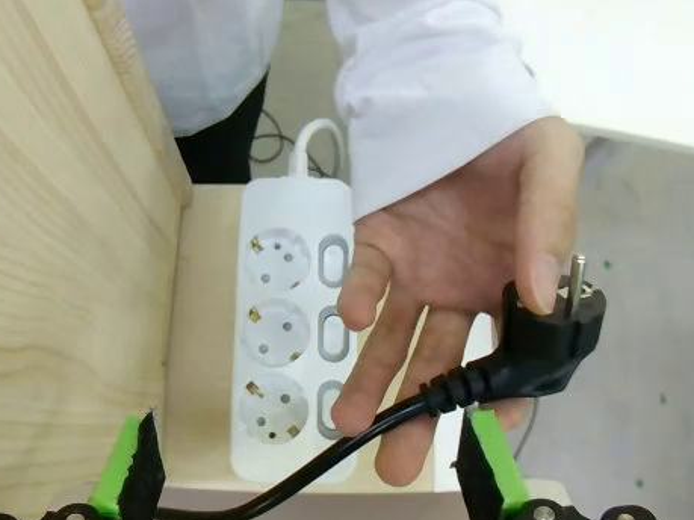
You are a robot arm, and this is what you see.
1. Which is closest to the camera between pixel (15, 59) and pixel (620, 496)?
pixel (15, 59)
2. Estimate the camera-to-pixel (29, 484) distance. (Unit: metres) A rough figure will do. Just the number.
0.14
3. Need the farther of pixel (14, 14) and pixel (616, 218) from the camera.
pixel (616, 218)
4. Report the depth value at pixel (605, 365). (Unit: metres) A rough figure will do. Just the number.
1.32
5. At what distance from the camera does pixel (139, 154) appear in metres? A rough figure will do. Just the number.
0.25
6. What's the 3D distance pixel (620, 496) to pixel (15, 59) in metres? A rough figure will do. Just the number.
1.52
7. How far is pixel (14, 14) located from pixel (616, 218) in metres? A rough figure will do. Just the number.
1.59
